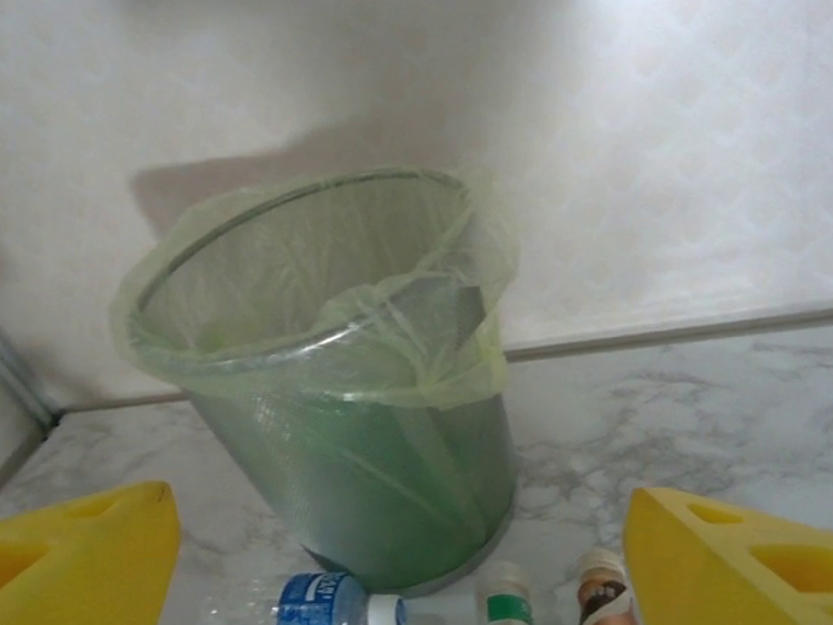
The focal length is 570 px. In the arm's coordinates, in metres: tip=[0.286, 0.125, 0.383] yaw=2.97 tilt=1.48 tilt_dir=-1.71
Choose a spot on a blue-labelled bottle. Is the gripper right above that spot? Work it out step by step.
Blue-labelled bottle: at (314, 614)
Spot straight below the gripper: below the picture
Offset right in the picture ≈ -0.162 m
Offset up in the picture ≈ 0.181 m
Picture right, in the arm's axes = (cos(yaw), sin(yaw)) = (cos(2.97), sin(2.97)) = (-0.985, 0.171)
Picture up, in the arm's axes = (-sin(yaw), cos(yaw)) = (-0.171, -0.985)
Move = offset right * picture right + offset up * picture up = -0.162 * (-0.985, 0.171) + 0.181 * (-0.171, -0.985) = (0.129, -0.206) m
Target = tip + move = (0.286, 0.125) + (0.129, -0.206) = (0.415, -0.081) m
Distance to move = sqrt(0.129^2 + (-0.206)^2) = 0.243 m
Lined up (within 0.02 m)? 0.243 >= 0.02, so no
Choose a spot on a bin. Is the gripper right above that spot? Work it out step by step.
Bin: at (356, 379)
Spot straight below the gripper: below the picture
Offset right in the picture ≈ -0.062 m
Offset up in the picture ≈ 0.192 m
Picture right, in the arm's axes = (cos(yaw), sin(yaw)) = (cos(2.97), sin(2.97)) = (-0.985, 0.171)
Picture up, in the arm's axes = (-sin(yaw), cos(yaw)) = (-0.171, -0.985)
Move = offset right * picture right + offset up * picture up = -0.062 * (-0.985, 0.171) + 0.192 * (-0.171, -0.985) = (0.028, -0.200) m
Target = tip + move = (0.286, 0.125) + (0.028, -0.200) = (0.314, -0.075) m
Distance to move = sqrt(0.028^2 + (-0.200)^2) = 0.202 m
Lined up (within 0.02 m)? 0.202 >= 0.02, so no
